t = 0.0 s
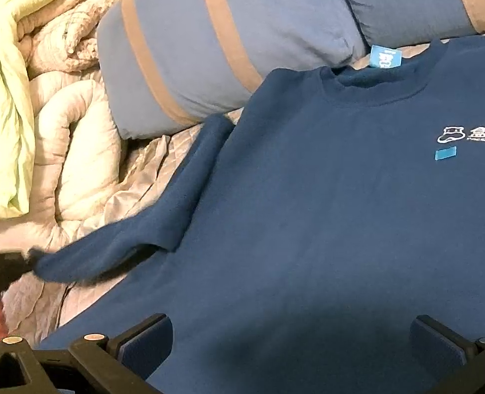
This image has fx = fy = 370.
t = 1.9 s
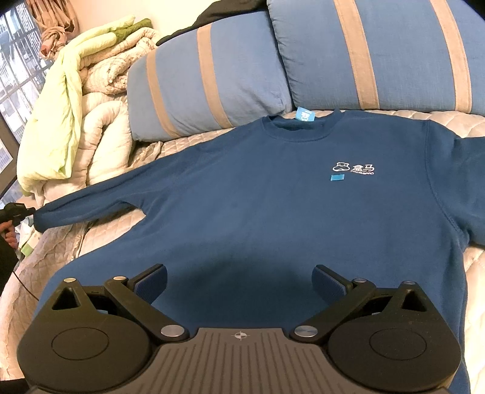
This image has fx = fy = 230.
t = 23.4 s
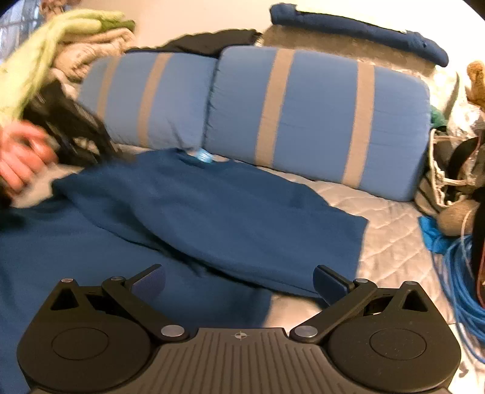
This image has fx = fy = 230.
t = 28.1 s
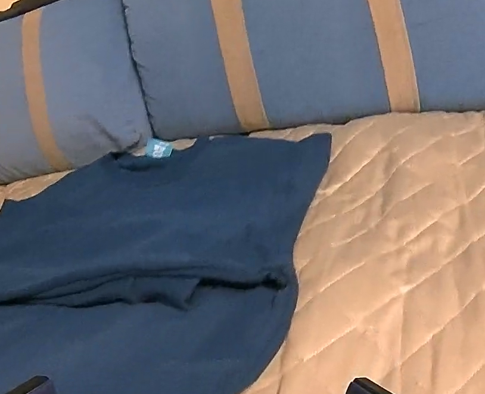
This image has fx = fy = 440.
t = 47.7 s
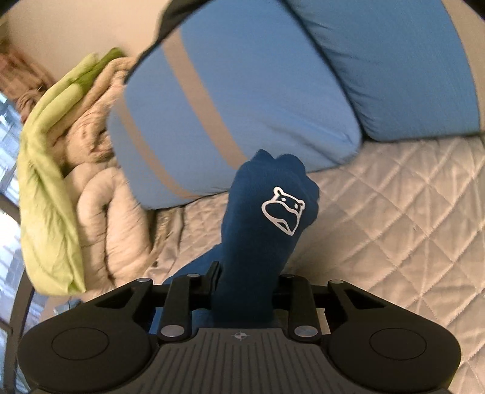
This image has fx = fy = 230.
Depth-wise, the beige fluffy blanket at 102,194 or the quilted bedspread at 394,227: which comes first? quilted bedspread
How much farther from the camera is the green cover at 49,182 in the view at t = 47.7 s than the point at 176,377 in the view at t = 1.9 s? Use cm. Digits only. 38
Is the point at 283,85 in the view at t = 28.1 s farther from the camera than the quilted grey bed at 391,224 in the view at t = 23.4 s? yes
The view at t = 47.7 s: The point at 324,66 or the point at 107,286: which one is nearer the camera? point at 324,66
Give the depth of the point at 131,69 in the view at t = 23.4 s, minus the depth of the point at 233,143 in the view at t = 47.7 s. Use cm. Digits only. 25
